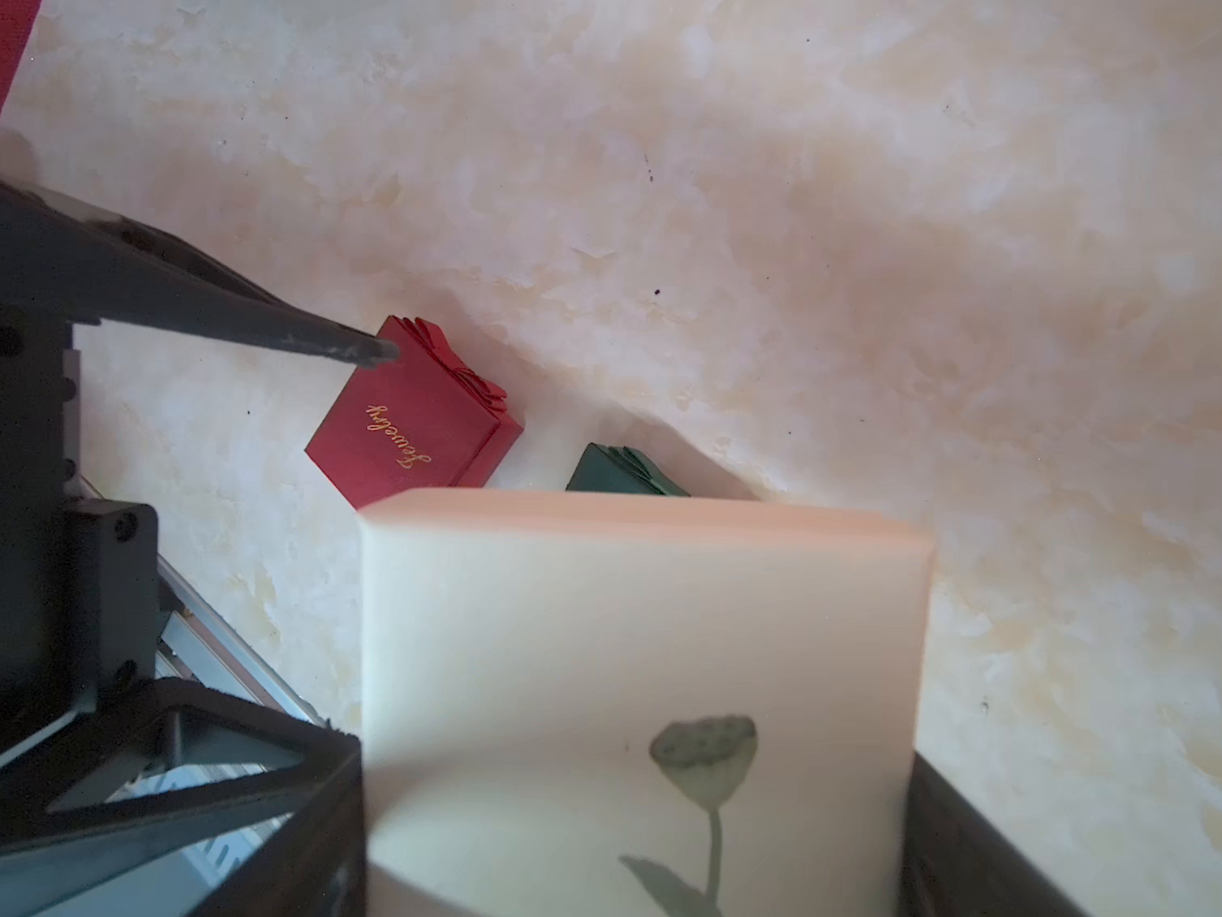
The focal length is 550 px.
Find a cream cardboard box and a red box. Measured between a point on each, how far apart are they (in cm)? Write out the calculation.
Cream cardboard box: at (641, 671), depth ≈ 7.2 cm
Red box: at (419, 424), depth ≈ 26.7 cm
Offset across the image ≈ 11.3 cm
Depth offset = 26.7 - 7.2 = 19.5 cm
Straight-line distance = √(offset across the image² + depth offset²) = √(11.3² + 19.5²) = 22.5 cm
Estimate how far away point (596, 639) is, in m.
0.072
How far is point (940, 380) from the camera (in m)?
0.237
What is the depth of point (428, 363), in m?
0.266
